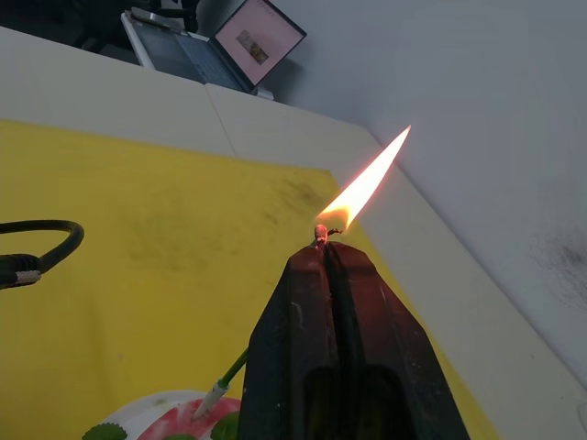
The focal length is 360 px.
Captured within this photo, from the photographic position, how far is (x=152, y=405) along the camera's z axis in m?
0.185

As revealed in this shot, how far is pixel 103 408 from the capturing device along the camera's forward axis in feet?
0.631

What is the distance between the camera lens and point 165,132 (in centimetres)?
42.7

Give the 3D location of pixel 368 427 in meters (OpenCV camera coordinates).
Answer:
(0.014, 0.037, 0.063)

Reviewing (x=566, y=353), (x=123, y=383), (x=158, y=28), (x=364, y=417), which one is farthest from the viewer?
(x=158, y=28)

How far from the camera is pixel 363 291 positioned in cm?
7.2

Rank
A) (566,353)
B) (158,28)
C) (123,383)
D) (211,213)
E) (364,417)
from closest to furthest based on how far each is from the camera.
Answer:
(364,417) < (123,383) < (211,213) < (566,353) < (158,28)

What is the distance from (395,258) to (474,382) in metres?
0.168

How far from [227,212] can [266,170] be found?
116 millimetres

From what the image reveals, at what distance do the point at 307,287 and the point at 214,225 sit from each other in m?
0.280

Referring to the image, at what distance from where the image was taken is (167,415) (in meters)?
0.178

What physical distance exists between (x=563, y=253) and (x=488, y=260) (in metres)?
0.107

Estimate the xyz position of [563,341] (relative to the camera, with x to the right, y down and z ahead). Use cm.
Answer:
(38.7, 17.8, 50.3)

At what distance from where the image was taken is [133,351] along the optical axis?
0.728ft

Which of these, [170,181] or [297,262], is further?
[170,181]

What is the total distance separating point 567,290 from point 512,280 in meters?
0.072

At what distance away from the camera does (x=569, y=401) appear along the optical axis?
440mm

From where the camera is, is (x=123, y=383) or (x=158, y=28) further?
(x=158, y=28)

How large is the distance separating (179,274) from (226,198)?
120mm

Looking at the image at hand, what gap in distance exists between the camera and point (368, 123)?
826 mm

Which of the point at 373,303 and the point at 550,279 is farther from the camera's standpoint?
the point at 550,279

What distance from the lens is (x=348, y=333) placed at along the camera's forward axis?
6.6cm

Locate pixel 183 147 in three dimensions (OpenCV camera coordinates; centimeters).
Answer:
(-12.7, -8.2, 42.3)
